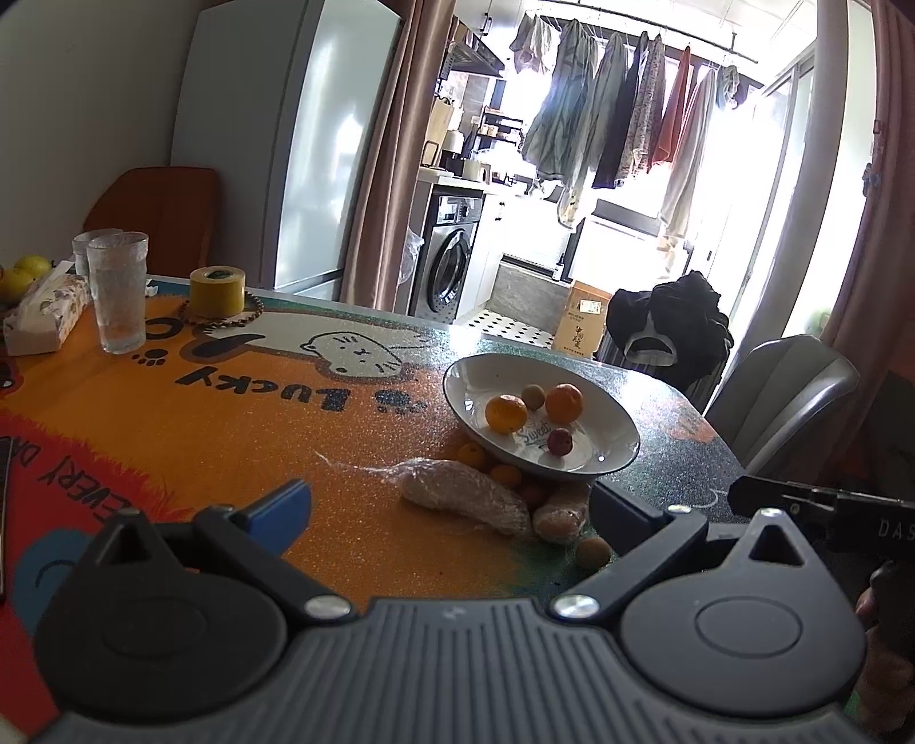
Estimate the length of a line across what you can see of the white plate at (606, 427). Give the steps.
Actual span: about 19.8 cm
Edge pixels: (445, 373), (632, 460)
Span in the image = sqrt((632 - 445)^2 + (460 - 373)^2) = 206 px
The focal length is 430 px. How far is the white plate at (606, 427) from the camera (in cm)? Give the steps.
Depth = focal length * actual span / span in the image = 430 * 19.8 / 206 = 41.3 cm
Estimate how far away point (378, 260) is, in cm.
131.5
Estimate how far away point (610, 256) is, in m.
2.668
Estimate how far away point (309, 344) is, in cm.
49.1
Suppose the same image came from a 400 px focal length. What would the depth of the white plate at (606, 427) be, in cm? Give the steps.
Depth = focal length * actual span / span in the image = 400 * 19.8 / 206 = 38.4 cm
